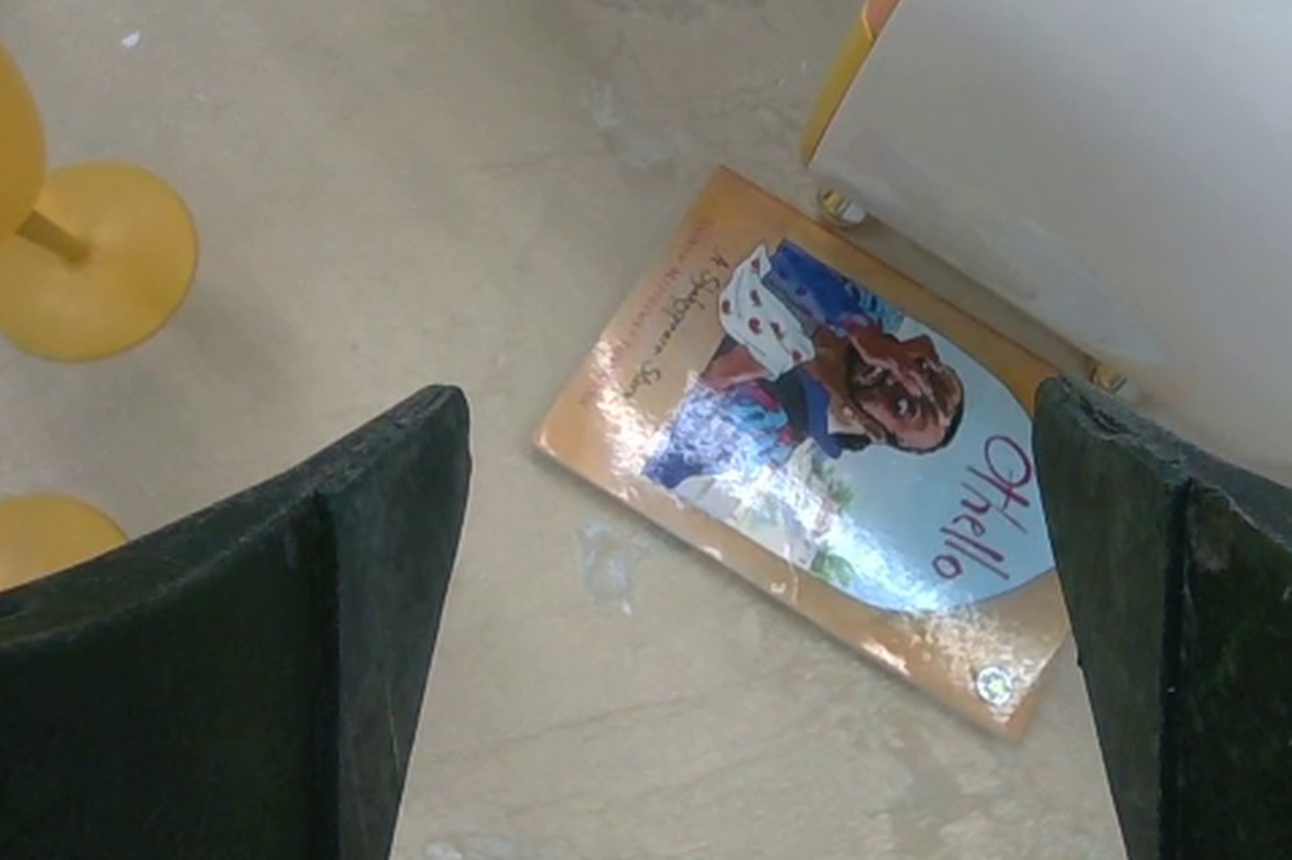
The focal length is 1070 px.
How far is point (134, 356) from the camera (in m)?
0.378
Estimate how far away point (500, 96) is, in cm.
42.1
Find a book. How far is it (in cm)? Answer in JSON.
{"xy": [780, 402], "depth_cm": 39.2}
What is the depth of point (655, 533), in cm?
38.2
